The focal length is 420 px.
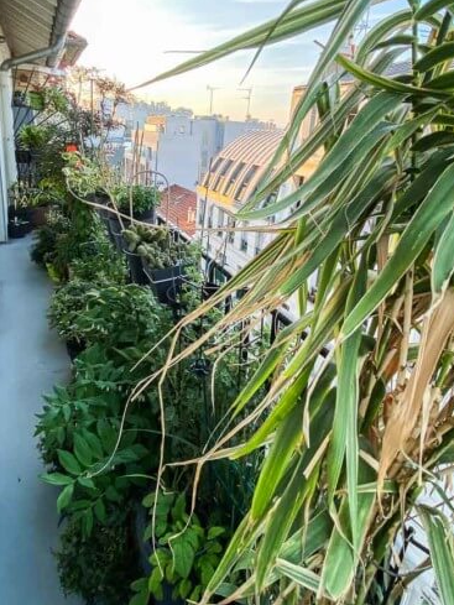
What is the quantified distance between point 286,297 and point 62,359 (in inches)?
102

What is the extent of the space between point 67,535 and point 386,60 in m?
1.64

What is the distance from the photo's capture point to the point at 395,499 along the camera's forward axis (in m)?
0.73

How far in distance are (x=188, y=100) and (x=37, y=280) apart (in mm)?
2924

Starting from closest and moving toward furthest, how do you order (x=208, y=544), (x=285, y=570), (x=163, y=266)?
(x=285, y=570) → (x=208, y=544) → (x=163, y=266)

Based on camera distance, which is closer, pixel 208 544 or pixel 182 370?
pixel 208 544

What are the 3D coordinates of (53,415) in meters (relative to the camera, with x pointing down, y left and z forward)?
(0.34, 0.54, 1.33)

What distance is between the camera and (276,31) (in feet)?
1.67

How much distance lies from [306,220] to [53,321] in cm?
255

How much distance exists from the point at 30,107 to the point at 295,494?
7.02 meters

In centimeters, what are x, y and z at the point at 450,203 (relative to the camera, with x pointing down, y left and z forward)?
(-11, -24, 45)

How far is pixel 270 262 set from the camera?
2.16 feet

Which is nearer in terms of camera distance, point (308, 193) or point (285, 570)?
point (308, 193)

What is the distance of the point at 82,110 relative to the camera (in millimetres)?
4344

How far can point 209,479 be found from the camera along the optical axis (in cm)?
135

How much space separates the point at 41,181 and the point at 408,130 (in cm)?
519

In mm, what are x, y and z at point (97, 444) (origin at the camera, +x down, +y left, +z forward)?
(399, 377, 1257)

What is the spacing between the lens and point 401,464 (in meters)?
0.69

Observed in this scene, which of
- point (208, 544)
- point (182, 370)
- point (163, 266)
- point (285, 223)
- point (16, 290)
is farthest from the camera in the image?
point (16, 290)

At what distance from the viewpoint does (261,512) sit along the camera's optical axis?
64 cm

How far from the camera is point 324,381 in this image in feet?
2.10

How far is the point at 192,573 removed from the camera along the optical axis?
1173 millimetres
